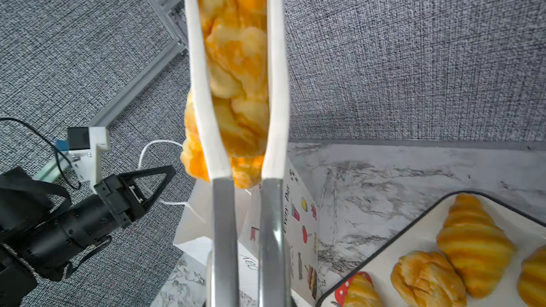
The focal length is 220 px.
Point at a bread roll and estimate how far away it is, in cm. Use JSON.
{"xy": [425, 280], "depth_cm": 32.6}
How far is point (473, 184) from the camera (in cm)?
40.4
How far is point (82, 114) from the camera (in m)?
0.541
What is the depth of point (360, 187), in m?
0.517
